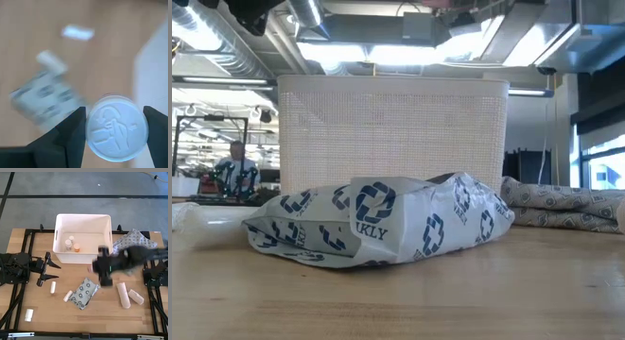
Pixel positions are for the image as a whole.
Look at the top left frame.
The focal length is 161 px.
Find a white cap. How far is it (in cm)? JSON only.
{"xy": [115, 128], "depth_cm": 8.9}
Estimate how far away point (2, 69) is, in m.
0.40
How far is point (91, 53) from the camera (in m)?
0.46
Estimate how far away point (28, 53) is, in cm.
42.1
